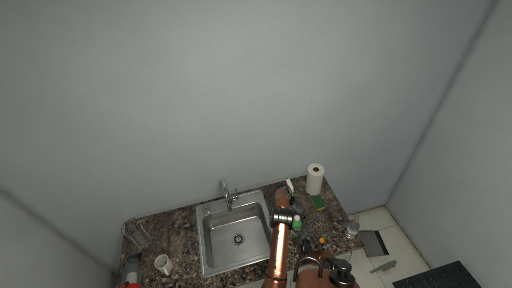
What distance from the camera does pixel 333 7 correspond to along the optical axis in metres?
1.108

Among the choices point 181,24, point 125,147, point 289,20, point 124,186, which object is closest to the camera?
point 181,24

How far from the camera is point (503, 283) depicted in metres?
1.596

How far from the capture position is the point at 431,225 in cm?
208.8

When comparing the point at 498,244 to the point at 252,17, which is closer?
the point at 252,17

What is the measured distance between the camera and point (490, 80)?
4.591 ft

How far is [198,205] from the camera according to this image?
1800mm

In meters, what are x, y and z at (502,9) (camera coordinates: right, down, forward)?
(1.273, -0.694, 1.270)

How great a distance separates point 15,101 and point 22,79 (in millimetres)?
120

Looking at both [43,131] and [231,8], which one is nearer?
[231,8]

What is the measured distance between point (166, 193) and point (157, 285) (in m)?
0.543

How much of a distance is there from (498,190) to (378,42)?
1.181m

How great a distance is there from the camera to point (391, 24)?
123.9 cm

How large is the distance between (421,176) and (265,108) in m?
1.575

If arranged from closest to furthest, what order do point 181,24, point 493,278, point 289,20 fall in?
1. point 181,24
2. point 289,20
3. point 493,278

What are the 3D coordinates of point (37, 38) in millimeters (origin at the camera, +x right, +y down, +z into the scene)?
(-807, -390, 909)

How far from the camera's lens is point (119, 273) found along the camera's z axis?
1.503 metres

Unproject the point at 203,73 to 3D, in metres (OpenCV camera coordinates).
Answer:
(-0.248, -0.333, 1.162)

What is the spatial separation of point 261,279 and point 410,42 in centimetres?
157.7

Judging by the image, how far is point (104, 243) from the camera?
187.1 cm

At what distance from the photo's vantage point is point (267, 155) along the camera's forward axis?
1666 millimetres

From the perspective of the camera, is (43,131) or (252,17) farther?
(43,131)

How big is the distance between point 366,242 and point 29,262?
8.504ft
